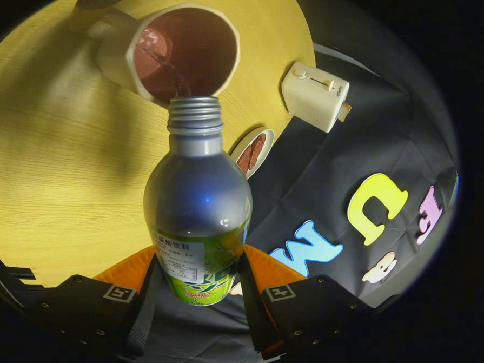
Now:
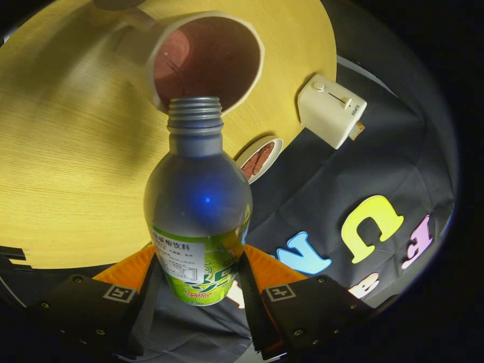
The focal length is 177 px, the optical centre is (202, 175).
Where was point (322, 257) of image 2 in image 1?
[333, 244]
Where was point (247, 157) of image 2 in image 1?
[241, 151]
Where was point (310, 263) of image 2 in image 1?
[321, 251]
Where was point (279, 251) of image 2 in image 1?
[288, 243]
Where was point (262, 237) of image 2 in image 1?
[267, 232]
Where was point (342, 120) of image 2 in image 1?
[328, 103]
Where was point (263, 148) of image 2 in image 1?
[255, 141]
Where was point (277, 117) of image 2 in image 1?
[264, 108]
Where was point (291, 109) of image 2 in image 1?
[276, 98]
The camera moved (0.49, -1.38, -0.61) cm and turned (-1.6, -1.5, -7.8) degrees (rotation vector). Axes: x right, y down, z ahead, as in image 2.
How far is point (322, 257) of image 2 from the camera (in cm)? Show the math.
Same point in image 1: (333, 244)
Lens distortion: too large to triangulate
Estimated depth ≈ 56.1 cm
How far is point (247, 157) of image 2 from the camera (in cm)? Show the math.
Same point in image 1: (241, 151)
Lens distortion: too large to triangulate
Estimated depth ≈ 44.7 cm
